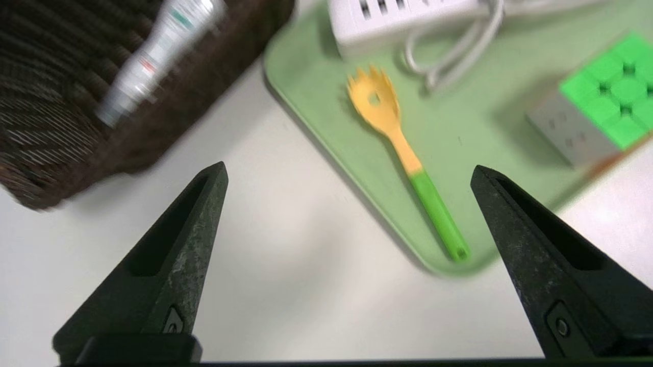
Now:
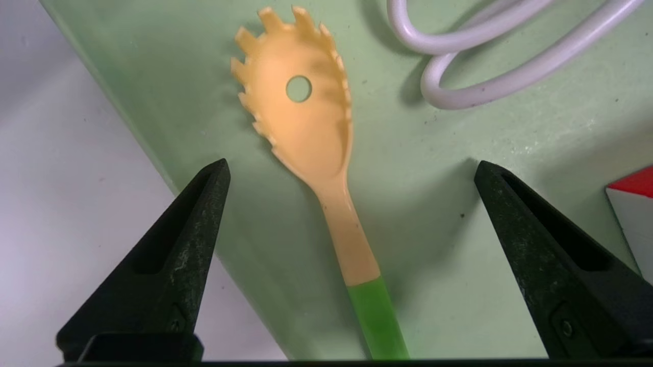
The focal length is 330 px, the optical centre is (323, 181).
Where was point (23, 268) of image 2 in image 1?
[250, 216]
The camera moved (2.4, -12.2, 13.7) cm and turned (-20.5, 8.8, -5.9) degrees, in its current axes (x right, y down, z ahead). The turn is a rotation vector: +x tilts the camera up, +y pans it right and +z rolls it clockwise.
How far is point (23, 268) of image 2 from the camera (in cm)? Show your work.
Same point in image 1: (250, 216)
Lens distortion: small
Without the rotation = (250, 216) rotated by (20.5, -8.8, 5.9) degrees = (194, 83)
Parallax in y = 83 − 268 = -185 px
Pixels from centre = 83 − 181 = -98 px
Depth = (focal length × move down − pixels from centre × move ahead) / parallax = (330 × (-12.2) − (-98) × 13.7) / (-185) = (-4026 − (-1342.6)) / (-185) = -2683.4 / (-185) = 14.5 cm
